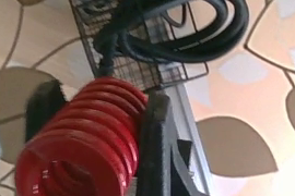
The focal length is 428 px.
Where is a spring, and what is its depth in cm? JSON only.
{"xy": [84, 159], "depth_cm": 10.2}
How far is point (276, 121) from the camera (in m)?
0.674
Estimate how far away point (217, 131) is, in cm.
67.3
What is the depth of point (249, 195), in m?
0.689
